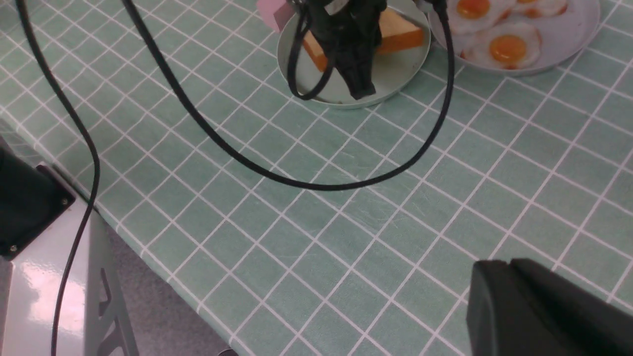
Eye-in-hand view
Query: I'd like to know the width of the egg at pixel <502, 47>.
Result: 0.08 metres
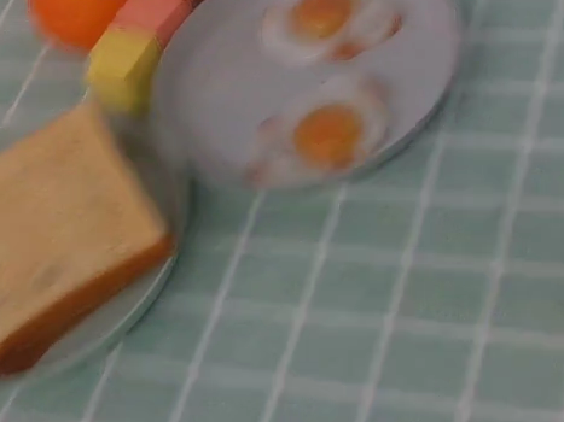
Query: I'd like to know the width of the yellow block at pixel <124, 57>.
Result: 0.04 metres
